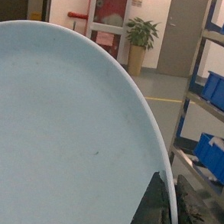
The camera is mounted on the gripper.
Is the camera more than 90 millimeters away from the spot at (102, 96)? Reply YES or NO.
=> YES
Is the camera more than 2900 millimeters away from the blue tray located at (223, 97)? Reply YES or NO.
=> NO
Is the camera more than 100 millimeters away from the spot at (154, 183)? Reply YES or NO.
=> NO
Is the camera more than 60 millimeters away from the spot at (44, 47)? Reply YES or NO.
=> YES
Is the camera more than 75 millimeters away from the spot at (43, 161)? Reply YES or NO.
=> YES
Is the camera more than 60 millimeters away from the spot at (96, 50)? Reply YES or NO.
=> YES
